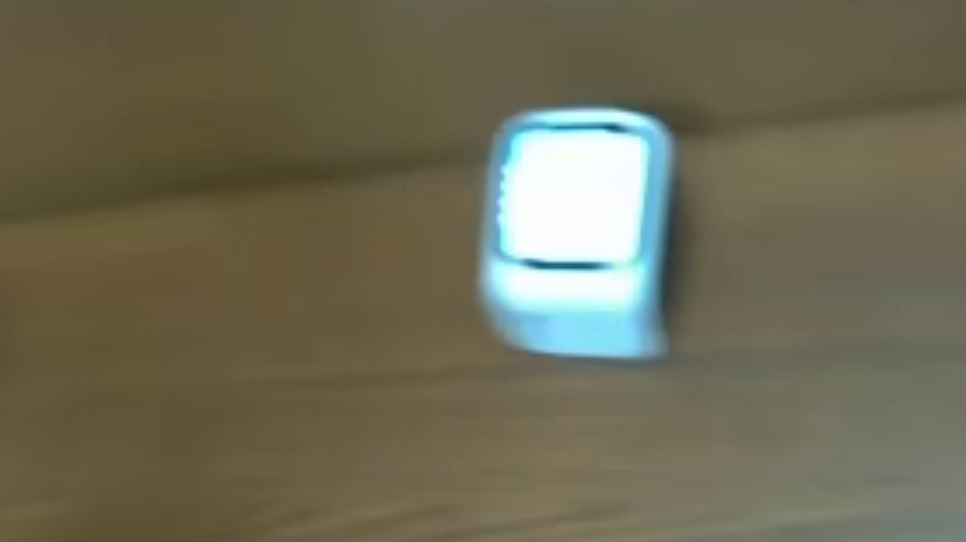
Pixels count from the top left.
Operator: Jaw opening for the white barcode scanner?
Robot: 0.101 m
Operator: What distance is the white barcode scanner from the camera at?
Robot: 0.644 m
